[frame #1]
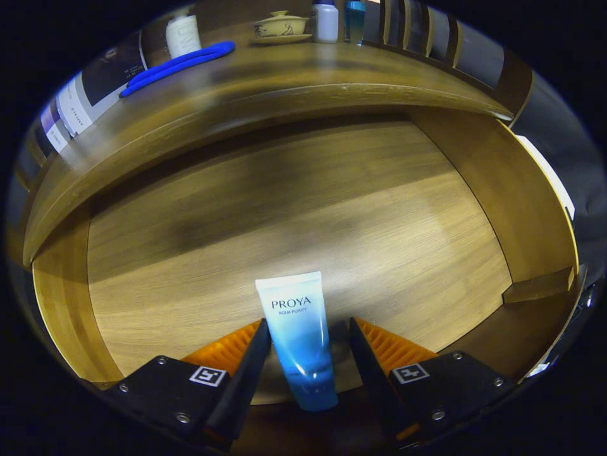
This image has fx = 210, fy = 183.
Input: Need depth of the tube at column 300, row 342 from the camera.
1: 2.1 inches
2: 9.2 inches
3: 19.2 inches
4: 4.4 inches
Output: 4
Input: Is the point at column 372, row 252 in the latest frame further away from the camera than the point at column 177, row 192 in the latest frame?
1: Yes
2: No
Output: 2
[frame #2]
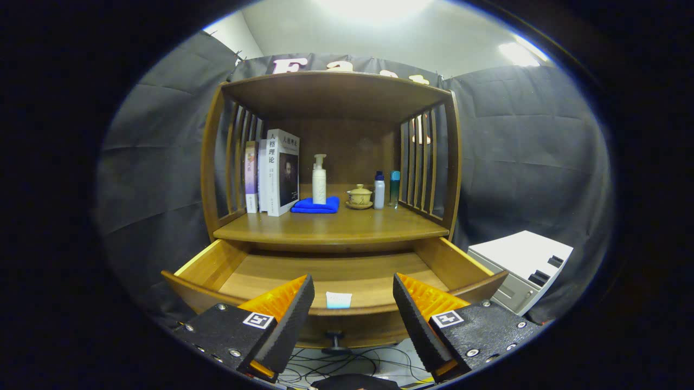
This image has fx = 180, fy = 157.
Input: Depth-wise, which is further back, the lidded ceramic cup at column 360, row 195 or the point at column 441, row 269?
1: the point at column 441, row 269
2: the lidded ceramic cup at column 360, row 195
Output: 2
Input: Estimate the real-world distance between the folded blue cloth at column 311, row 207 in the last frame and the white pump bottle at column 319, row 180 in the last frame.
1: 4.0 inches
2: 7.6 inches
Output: 1
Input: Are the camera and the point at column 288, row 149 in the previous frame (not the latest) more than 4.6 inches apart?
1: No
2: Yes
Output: 2
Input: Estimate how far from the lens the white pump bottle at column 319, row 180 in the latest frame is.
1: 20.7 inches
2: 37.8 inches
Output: 1
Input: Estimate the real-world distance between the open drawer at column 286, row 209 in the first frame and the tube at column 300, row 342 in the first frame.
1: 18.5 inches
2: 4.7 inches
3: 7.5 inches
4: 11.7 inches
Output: 2
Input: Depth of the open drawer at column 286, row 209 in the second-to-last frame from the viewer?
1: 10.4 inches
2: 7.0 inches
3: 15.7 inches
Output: 2
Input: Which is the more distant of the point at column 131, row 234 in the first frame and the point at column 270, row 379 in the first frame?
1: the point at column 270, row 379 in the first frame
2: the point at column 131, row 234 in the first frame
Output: 2
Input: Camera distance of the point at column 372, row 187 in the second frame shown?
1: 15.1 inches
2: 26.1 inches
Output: 2
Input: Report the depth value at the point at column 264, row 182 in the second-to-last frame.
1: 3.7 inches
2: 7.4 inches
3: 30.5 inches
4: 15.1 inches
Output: 2
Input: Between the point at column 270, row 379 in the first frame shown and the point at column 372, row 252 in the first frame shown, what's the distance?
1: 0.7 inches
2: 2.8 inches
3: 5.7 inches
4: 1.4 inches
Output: 3
